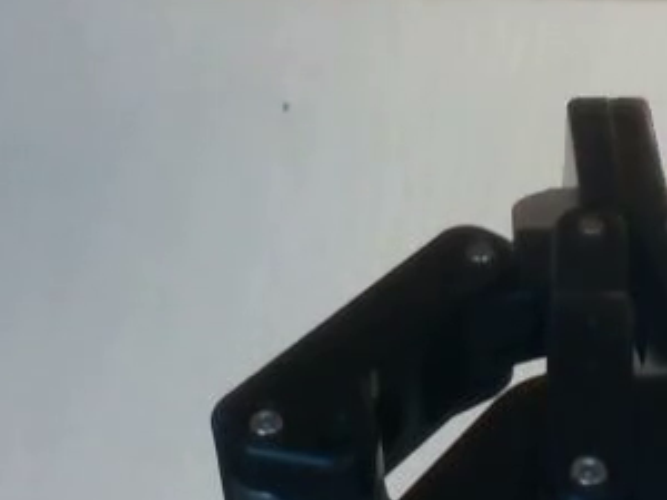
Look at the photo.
what is the distance from camera to the spot at (67,358) minus the distance to the spot at (454,145)
(in mm)
73 millimetres.
what is the distance from camera to the spot at (14,485) minus the distance to the spot at (639,3)
(in mm)
157 millimetres.
what is the distance from camera to the spot at (205,481) minus the distance to the spot at (72,216)
(in mm)
85 millimetres.
Estimate how far from the lens the spot at (494,183) is. (in mm)
488 millimetres.
How far would I have to move to get from the spot at (639,3) to the spot at (205,481) in a straight line in mm?
282 millimetres.
